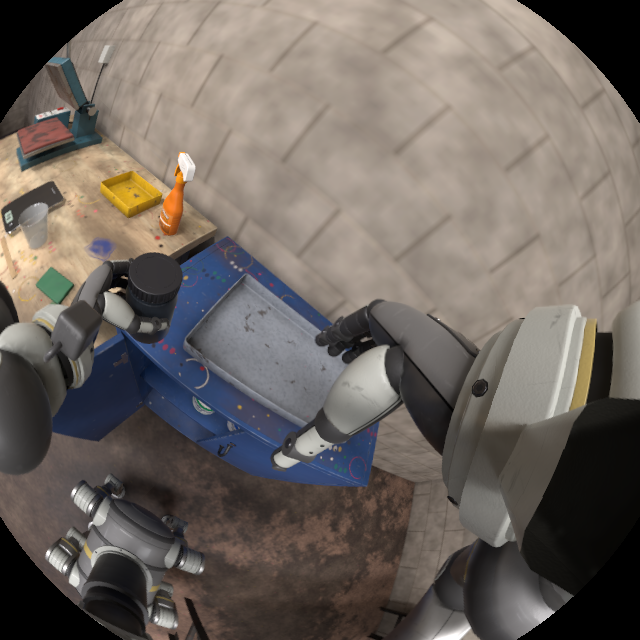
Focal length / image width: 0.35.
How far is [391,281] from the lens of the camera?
61.5 cm

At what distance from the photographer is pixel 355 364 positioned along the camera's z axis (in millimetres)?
82

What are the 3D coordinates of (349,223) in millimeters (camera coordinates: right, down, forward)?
(77, -250, 548)

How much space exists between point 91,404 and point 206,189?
74.6 centimetres

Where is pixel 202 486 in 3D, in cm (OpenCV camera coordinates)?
(-63.0, 89.3, 86.6)

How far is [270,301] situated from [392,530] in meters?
2.194

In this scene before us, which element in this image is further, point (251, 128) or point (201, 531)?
point (201, 531)

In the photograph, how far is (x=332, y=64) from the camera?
0.925ft

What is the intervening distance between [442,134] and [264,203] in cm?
50.2

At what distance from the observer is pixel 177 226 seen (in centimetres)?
50.7

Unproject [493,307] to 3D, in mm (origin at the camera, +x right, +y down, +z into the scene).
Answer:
(531, -38, 550)

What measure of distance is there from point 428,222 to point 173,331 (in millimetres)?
646

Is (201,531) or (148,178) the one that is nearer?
(148,178)

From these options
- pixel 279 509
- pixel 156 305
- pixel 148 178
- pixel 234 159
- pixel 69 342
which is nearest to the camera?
pixel 69 342

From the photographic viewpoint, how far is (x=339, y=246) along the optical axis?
59.6cm

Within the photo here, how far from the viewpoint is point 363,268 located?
61.7 cm

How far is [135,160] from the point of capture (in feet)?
1.749

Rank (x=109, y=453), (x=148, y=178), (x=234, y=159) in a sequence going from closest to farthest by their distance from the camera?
1. (x=234, y=159)
2. (x=148, y=178)
3. (x=109, y=453)

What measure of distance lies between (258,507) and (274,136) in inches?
65.78

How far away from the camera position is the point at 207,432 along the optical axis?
3.320ft

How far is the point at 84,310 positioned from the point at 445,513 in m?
2.445

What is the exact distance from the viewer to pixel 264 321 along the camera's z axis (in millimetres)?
589
